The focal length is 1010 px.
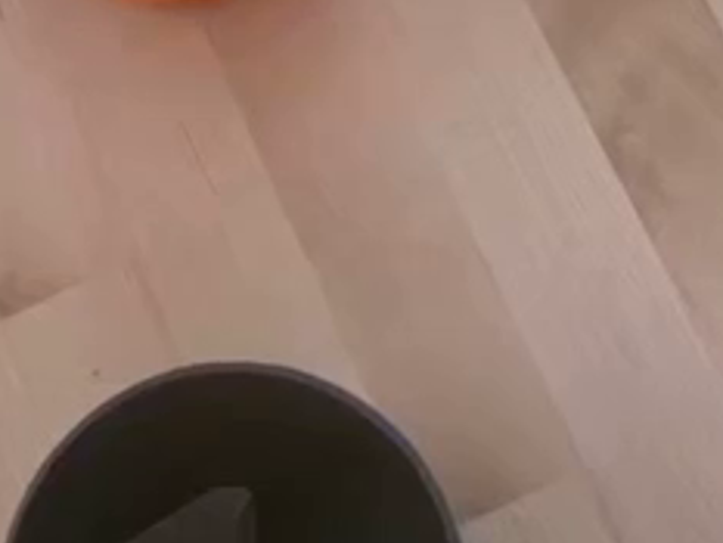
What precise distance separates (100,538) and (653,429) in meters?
0.164

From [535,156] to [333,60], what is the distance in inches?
2.69

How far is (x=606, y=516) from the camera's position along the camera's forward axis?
0.265 m

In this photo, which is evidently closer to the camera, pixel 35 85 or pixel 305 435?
pixel 305 435

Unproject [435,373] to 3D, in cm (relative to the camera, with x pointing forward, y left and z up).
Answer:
(28.3, -2.1, -2.9)

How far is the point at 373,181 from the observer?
30.1 centimetres

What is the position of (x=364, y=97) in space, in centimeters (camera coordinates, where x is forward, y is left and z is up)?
(30.9, -0.2, 5.1)

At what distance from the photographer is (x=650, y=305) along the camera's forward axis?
27.8 centimetres

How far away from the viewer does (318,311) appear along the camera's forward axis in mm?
293

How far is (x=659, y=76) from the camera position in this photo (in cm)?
29.6

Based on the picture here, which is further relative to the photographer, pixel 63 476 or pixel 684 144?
pixel 684 144

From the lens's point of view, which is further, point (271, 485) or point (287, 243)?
point (287, 243)

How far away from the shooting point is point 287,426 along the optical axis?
0.526 feet

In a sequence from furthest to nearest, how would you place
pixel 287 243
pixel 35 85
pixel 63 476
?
1. pixel 35 85
2. pixel 287 243
3. pixel 63 476

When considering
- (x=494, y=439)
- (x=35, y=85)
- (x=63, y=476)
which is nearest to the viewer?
(x=63, y=476)

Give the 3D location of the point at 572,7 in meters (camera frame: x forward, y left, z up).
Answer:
(0.306, -0.063, 0.078)

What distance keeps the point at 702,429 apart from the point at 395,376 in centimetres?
8.6

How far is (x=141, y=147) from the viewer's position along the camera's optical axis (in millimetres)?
316

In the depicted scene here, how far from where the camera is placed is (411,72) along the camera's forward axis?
0.308m

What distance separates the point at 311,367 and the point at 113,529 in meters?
0.133

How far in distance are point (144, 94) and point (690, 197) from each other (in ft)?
0.547

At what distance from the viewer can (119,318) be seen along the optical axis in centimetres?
30.3

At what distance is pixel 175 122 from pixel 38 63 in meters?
0.050
